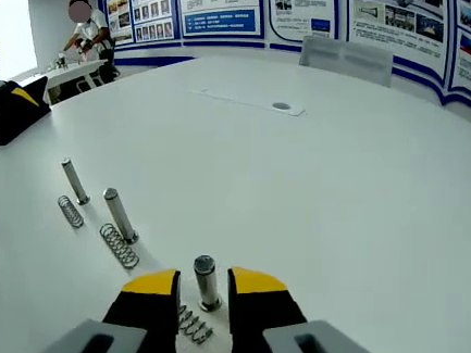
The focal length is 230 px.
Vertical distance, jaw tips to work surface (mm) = 42
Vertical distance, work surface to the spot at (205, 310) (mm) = 0
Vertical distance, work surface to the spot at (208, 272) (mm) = 56
